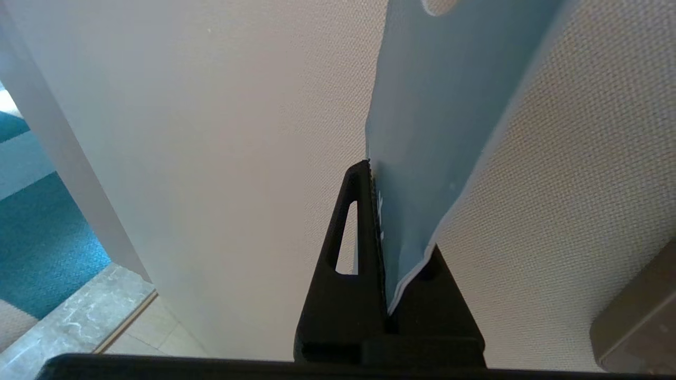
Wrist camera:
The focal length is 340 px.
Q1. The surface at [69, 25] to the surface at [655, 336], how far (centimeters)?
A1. 55.0 centimeters

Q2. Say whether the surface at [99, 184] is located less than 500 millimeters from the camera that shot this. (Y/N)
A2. N

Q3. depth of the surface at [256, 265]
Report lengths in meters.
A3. 0.393 meters

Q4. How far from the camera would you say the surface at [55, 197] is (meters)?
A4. 1.507 meters

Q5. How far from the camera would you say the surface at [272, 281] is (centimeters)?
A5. 38.5 centimeters

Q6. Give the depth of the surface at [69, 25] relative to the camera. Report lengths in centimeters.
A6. 38.5 centimeters

